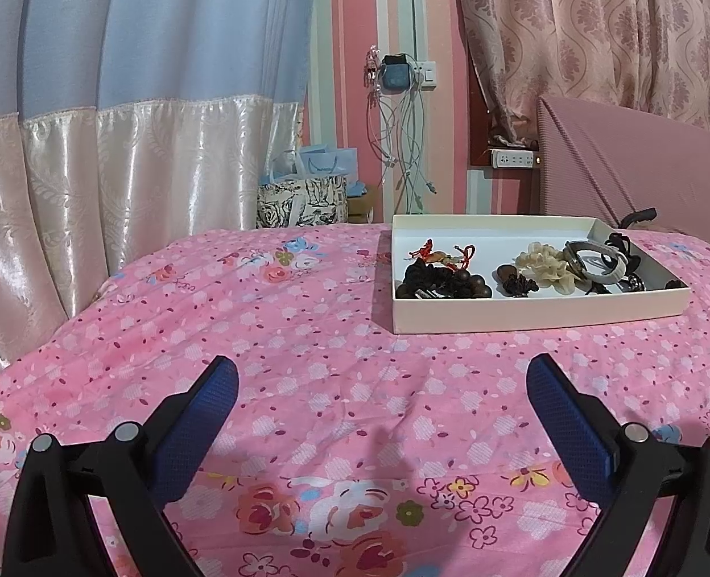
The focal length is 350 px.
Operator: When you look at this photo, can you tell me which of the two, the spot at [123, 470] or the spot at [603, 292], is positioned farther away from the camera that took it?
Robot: spot at [603, 292]
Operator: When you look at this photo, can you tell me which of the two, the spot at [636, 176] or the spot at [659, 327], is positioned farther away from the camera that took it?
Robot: spot at [636, 176]
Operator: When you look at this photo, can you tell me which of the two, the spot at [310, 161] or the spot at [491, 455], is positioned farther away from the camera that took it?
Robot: spot at [310, 161]
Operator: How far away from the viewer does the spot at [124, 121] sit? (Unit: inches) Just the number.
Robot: 15
